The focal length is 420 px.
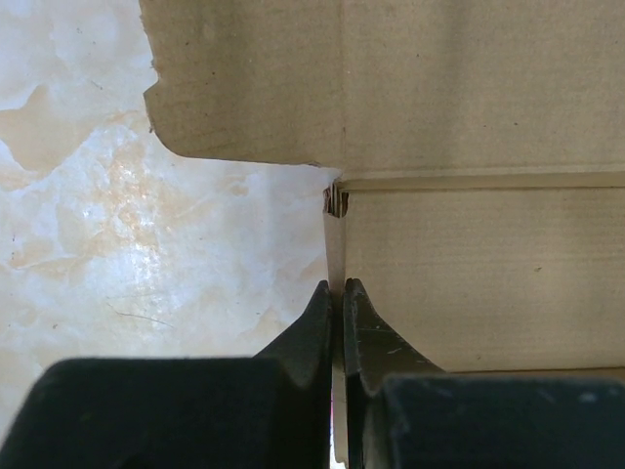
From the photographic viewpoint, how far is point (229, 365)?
3.7 cm

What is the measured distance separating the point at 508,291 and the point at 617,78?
0.305 ft

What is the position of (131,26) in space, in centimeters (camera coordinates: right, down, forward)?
(-6.7, -7.7, 16.0)

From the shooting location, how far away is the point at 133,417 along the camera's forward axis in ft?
0.106

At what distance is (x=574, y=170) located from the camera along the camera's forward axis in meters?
0.160

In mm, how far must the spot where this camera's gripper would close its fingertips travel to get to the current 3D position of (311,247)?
36

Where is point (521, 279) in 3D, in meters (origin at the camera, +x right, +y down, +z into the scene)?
(0.090, 0.020, 0.175)

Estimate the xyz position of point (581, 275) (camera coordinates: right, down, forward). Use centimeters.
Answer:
(11.6, 1.8, 17.3)

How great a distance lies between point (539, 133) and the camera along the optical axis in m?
0.157

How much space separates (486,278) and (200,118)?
5.14 inches

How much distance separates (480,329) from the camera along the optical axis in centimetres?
18.2

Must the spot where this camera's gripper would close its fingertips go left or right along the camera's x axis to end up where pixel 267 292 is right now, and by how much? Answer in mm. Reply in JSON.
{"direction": "left", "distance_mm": 30}

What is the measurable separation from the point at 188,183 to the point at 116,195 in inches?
1.17

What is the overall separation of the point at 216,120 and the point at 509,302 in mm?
141

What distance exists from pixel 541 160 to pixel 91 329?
203 millimetres

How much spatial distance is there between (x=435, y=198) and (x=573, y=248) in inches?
2.54

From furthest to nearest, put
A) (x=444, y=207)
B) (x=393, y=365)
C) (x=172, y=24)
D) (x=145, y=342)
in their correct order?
(x=145, y=342) > (x=444, y=207) > (x=172, y=24) > (x=393, y=365)

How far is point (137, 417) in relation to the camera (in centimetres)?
3.2

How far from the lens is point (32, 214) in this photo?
17.8 cm

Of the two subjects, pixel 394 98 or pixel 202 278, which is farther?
pixel 202 278

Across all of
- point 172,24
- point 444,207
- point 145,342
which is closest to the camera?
point 172,24

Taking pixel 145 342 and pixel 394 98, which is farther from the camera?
pixel 145 342

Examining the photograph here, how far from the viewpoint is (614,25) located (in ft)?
0.476

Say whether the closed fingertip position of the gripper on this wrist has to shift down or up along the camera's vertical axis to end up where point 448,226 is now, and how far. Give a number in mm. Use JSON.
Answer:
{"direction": "up", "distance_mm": 23}

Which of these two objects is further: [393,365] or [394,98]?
[394,98]

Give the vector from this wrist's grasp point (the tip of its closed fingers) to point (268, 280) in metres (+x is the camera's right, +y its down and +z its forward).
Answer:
(-0.029, 0.001, 0.035)

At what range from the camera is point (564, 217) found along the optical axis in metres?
0.167
